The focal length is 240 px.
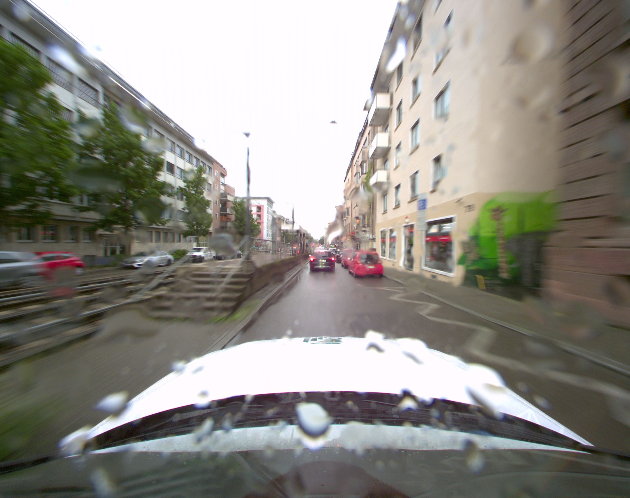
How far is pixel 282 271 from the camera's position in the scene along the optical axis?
12907 mm

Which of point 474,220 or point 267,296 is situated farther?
point 474,220

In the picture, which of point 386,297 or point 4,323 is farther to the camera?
point 386,297

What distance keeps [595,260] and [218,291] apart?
26.9 ft

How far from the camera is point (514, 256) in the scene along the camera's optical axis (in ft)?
28.1

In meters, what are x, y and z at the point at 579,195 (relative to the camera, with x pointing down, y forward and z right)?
(-1.10, 5.04, 5.57)

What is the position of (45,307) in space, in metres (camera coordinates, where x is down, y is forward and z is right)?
(1.57, 6.28, -7.30)

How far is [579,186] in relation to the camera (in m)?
5.05

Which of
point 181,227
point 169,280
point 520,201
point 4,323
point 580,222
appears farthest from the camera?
point 181,227

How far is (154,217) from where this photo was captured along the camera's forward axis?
2095 centimetres

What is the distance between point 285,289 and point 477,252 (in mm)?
7229

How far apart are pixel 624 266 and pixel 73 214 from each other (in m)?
30.6

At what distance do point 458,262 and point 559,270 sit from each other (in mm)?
4213

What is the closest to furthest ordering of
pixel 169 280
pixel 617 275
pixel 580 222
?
pixel 617 275, pixel 580 222, pixel 169 280

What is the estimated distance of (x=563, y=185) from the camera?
17.6 ft

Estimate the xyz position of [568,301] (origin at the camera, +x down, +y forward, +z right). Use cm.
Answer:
(116, 520, 549)

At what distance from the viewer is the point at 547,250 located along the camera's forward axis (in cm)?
569

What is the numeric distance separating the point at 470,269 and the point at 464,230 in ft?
4.99

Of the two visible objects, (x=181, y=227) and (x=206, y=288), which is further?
(x=181, y=227)

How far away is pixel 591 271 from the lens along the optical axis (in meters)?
4.75

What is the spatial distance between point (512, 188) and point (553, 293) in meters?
4.64

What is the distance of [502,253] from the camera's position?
8606mm

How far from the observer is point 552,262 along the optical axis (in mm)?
5554
